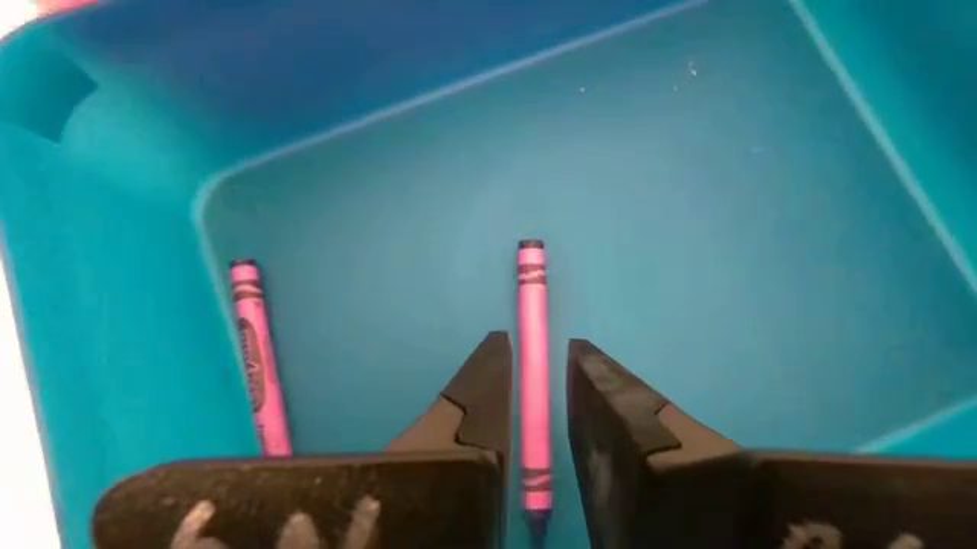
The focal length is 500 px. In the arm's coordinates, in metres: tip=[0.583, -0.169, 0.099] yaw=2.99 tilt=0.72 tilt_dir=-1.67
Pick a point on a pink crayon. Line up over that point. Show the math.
Pink crayon: pixel (532, 328)
Going straight down, the gripper lands at: (535, 390)
Gap right in the image ≈ 0.000 m
Gap up in the image ≈ 0.019 m
Image right, in the arm's axes = (cos(yaw), sin(yaw)) = (cos(2.99), sin(2.99)) = (-0.989, 0.151)
Image up, in the arm's axes = (-sin(yaw), cos(yaw)) = (-0.151, -0.989)
Move = gap right × image right + gap up × image up = 0.000 × (-0.989, 0.151) + 0.019 × (-0.151, -0.989) = (-0.003, -0.019) m
New position = tip + move = (0.583, -0.169) + (-0.003, -0.019) = (0.580, -0.188) m
Length of the move = √((-0.003)² + (-0.019)²) = 0.019 m
Lined up already (within 0.02 m)? 0.019 < 0.02, so yes
